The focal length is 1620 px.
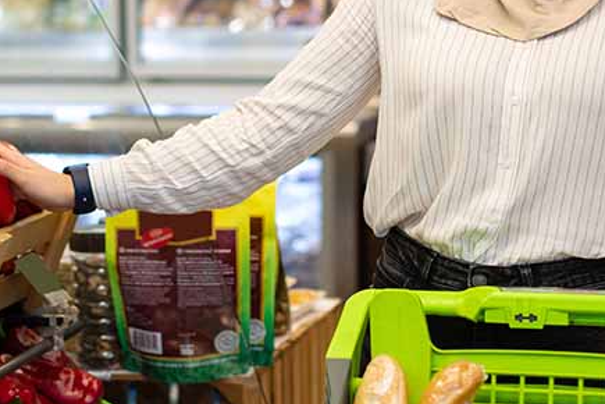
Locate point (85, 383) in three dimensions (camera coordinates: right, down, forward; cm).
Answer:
(-35, 30, 265)

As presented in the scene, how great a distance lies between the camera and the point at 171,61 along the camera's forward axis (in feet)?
19.0

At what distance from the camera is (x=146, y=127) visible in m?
4.89

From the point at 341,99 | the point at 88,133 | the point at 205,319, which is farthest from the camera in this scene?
the point at 88,133

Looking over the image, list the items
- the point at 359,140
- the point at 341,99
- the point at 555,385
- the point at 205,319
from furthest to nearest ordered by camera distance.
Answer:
1. the point at 359,140
2. the point at 205,319
3. the point at 341,99
4. the point at 555,385

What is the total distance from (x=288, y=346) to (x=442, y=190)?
0.93 m

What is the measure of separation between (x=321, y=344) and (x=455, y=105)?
129 cm

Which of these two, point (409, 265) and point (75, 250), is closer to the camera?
point (409, 265)

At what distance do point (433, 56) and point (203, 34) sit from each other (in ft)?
12.3

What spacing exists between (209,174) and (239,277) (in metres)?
0.52

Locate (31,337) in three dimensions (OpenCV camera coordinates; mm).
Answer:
(-422, 211, 2524)

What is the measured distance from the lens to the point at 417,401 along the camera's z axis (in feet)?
6.26

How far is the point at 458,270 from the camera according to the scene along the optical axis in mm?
2239

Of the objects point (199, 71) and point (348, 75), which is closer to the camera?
point (348, 75)

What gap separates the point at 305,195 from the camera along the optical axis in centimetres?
533

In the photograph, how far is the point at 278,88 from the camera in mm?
2362

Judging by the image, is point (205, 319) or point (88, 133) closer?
point (205, 319)

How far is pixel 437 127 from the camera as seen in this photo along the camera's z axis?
222cm

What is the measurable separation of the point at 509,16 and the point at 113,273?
0.97m

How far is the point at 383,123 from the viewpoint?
2330 millimetres

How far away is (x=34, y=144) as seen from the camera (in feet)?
9.63

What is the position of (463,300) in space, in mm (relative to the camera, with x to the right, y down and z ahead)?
(188, 114, 1897)

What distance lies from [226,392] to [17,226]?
69 cm
